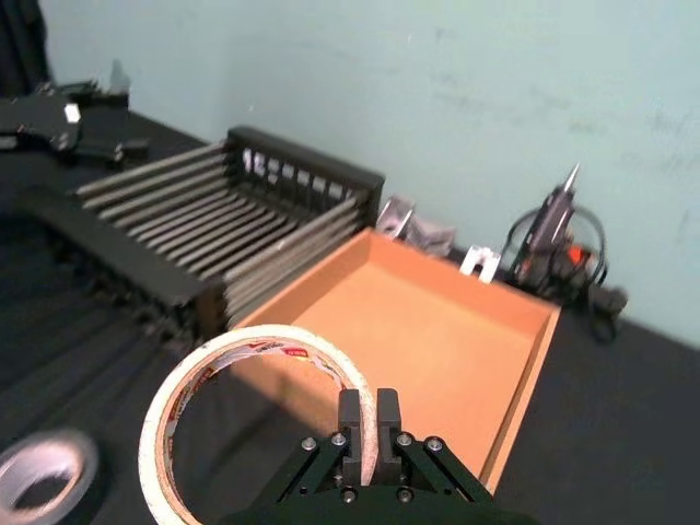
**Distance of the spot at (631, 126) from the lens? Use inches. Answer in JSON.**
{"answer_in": 14.8}

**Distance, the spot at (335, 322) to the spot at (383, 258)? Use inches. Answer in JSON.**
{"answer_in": 4.0}

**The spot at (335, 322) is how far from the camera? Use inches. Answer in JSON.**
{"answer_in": 15.5}

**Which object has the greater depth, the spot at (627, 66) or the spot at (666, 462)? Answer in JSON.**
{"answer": "spot at (627, 66)"}

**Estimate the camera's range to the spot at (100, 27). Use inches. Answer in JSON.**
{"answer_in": 30.4}

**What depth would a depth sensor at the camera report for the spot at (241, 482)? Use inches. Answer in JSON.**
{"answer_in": 10.5}

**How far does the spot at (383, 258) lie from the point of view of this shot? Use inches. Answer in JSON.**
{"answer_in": 18.1}

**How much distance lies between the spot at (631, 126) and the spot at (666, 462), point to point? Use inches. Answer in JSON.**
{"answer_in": 10.8}

